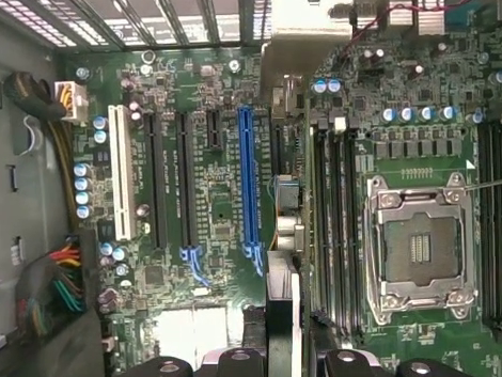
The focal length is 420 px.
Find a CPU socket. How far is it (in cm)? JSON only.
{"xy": [418, 228], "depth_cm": 28.7}
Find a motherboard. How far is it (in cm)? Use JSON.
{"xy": [396, 179], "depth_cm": 28.8}
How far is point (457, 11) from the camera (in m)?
0.28
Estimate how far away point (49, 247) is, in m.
0.25
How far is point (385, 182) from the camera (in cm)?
28.7
